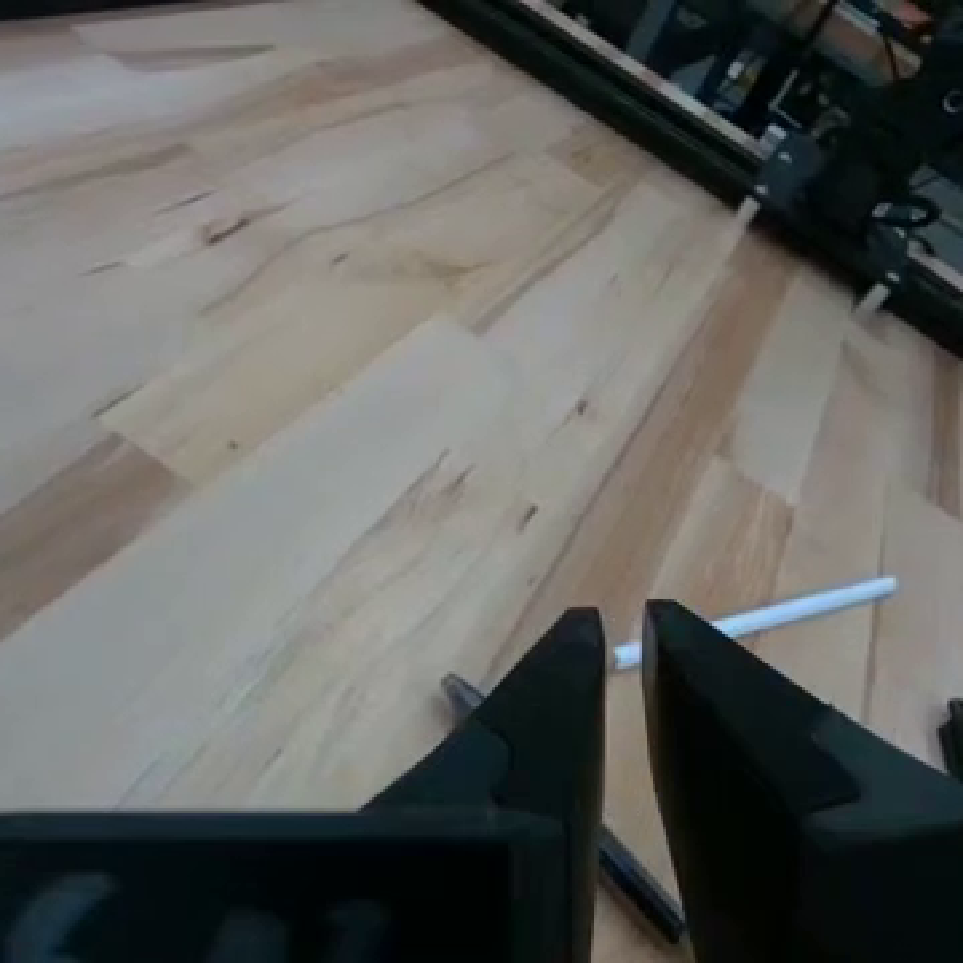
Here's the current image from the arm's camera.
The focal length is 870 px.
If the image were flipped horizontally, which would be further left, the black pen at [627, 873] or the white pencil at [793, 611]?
the white pencil

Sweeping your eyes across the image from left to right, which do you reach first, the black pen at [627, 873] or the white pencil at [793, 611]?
the black pen

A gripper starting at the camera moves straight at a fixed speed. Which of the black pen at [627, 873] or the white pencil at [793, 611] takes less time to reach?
the black pen

